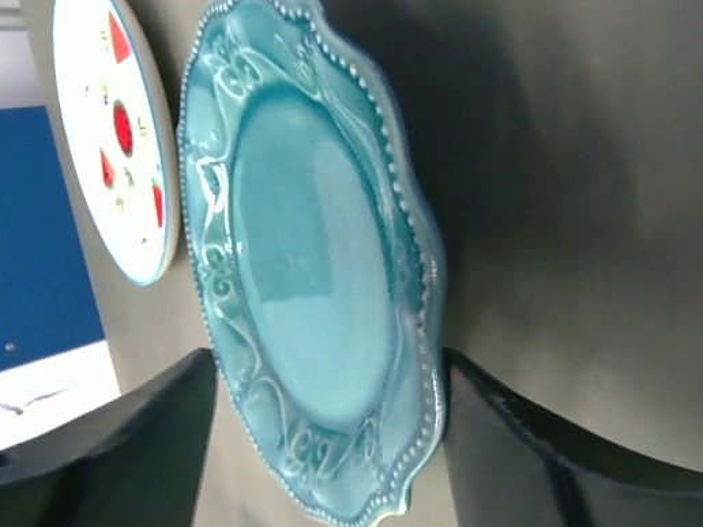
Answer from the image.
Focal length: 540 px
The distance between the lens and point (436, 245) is 13.3 cm.
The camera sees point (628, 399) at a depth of 13.5 cm.
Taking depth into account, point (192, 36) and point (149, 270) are 17.2 cm apart.
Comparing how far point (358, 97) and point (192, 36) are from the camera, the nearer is point (358, 97).
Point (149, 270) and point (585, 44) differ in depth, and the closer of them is point (585, 44).
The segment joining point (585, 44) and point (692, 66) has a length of 2.4 cm.
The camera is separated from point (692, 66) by 10.8 cm.
